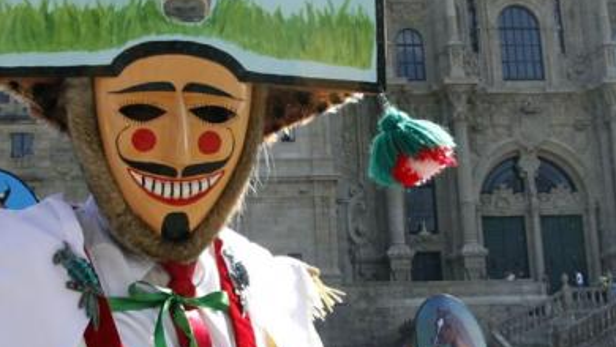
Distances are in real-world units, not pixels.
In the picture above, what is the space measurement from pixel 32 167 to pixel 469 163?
13.4 m

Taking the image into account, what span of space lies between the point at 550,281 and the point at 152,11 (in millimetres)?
32063

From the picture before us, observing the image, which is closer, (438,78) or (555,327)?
(555,327)

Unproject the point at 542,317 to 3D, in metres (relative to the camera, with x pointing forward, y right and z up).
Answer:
(27.36, 5.88, -3.64)

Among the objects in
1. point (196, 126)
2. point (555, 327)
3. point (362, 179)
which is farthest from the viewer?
point (362, 179)

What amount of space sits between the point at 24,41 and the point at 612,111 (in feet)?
110

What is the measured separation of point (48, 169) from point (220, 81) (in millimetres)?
27524

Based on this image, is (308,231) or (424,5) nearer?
(308,231)

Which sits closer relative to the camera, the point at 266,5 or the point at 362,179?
the point at 266,5

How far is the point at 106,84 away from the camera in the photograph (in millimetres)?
2729

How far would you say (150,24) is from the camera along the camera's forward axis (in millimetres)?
2695

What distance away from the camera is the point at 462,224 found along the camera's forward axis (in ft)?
107

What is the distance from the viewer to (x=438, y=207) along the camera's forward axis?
110 ft

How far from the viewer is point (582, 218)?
34432mm

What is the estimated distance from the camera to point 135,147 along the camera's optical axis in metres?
2.70

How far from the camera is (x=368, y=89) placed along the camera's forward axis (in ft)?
9.86

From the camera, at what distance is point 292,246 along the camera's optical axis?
28594mm

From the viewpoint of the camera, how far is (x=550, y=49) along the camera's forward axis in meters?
35.5

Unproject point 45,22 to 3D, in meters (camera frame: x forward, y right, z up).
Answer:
(2.67, -0.69, 0.39)

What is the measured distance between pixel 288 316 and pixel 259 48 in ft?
2.50

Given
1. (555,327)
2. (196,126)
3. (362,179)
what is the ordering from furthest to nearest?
(362,179) > (555,327) > (196,126)

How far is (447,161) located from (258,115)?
0.85 m

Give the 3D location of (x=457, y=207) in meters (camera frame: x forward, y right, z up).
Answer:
(32.84, 4.54, -1.03)
